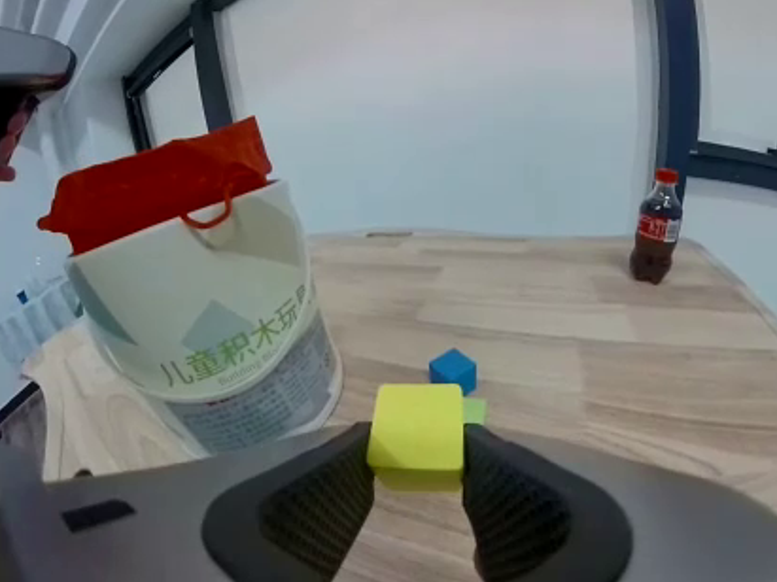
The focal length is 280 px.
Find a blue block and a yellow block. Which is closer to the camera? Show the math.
Blue block: pixel (454, 367), depth ~ 23.3 cm
Yellow block: pixel (416, 445), depth ~ 10.0 cm
Comparison: 10.0 < 23.3
Closer to the camera: yellow block
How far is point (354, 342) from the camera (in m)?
0.324
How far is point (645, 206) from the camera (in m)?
0.326
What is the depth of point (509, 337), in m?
0.302
